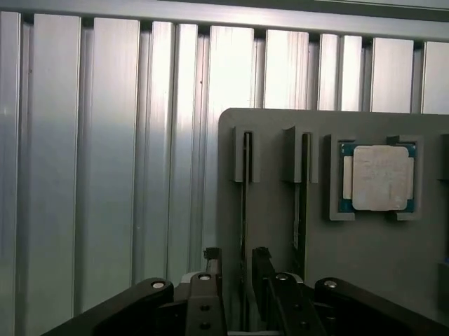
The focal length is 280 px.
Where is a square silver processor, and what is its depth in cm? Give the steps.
Position in the image: (381, 167)
Edge pixels: (381, 145), (381, 211)
Size in pixels = 211 - 145 = 66 px
True size ≈ 4.3 cm
Distance from the camera = focal length · true size / size in pixels = 280 · 4.3 / 66 = 18.2 cm
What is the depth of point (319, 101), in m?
0.198
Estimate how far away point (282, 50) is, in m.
0.196
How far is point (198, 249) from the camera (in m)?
0.194
